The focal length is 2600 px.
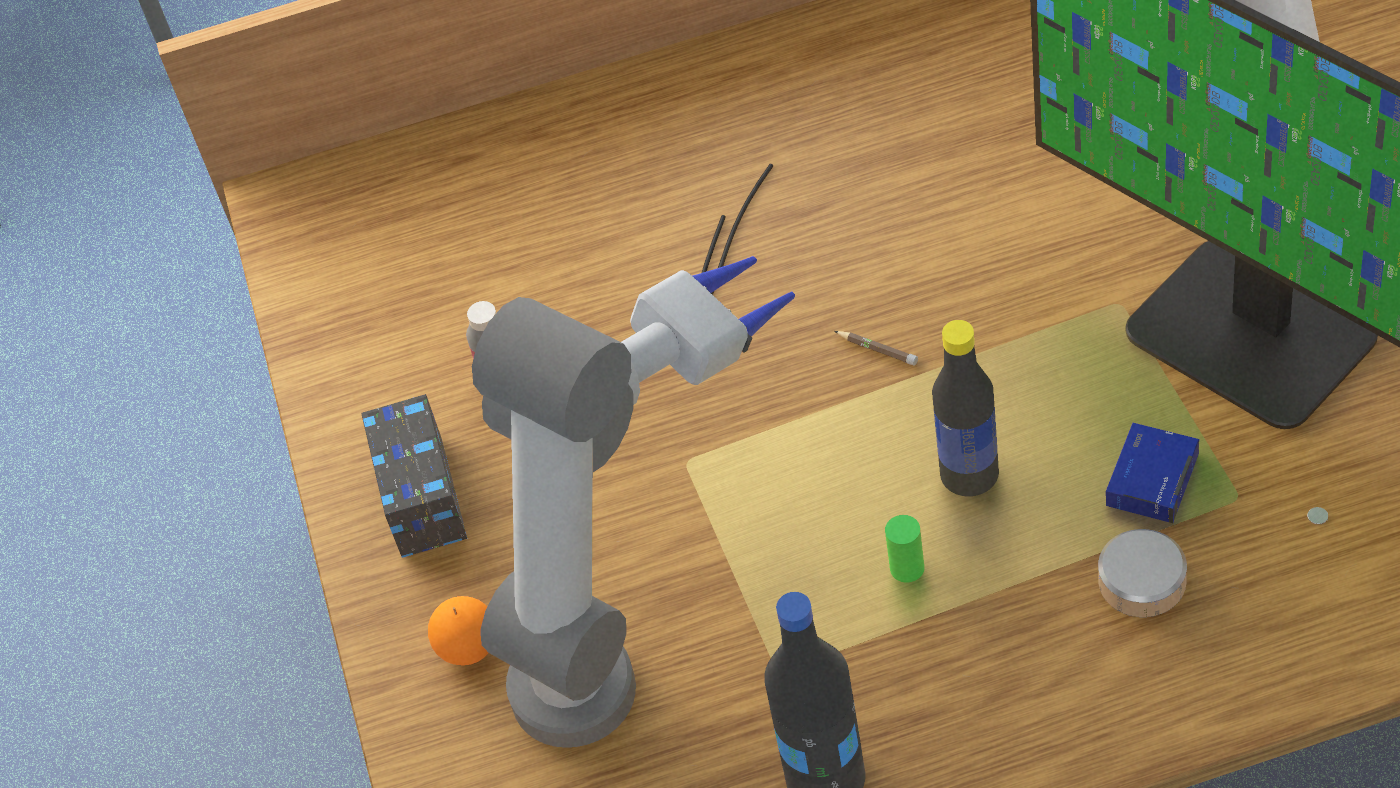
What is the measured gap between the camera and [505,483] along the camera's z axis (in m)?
2.725

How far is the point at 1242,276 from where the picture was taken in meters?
2.665

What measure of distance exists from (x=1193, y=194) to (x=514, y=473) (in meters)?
0.772

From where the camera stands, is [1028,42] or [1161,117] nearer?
[1161,117]

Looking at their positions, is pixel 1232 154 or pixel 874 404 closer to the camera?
pixel 1232 154

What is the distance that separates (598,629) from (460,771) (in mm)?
223

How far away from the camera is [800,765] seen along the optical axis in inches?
93.66

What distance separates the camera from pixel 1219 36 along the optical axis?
2.413m

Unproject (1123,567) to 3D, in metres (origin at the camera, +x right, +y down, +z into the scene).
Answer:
(0.411, 0.168, 2.523)

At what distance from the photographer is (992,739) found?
8.095 ft

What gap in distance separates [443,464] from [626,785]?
0.393 metres

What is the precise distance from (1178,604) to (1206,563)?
5.5 centimetres

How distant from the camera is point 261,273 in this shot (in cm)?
294.8

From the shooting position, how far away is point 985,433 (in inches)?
100.93

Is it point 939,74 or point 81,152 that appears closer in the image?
point 939,74

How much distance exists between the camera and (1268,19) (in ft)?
7.724

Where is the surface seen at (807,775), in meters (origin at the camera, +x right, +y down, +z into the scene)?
(0.099, 0.351, 2.390)
